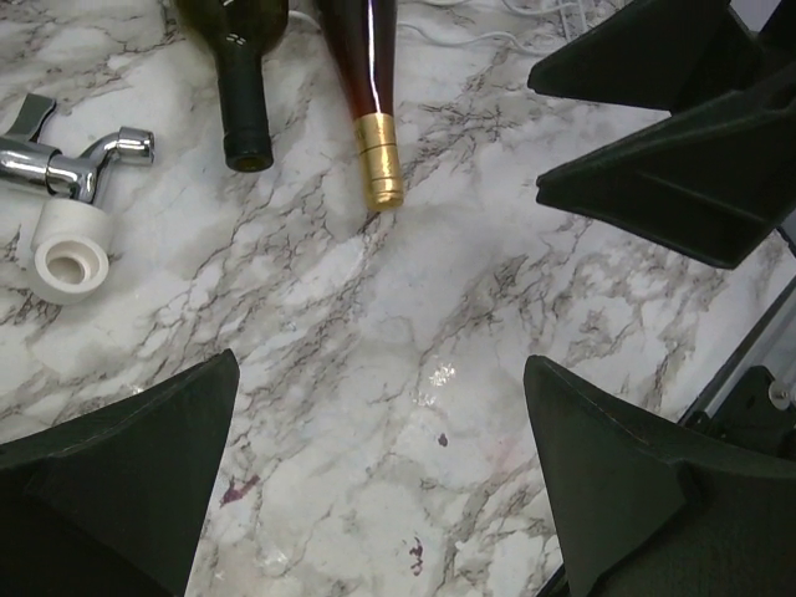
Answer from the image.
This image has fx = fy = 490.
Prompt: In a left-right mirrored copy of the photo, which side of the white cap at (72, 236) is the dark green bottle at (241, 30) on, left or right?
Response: left

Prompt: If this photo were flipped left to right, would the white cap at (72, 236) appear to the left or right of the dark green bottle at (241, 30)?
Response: right

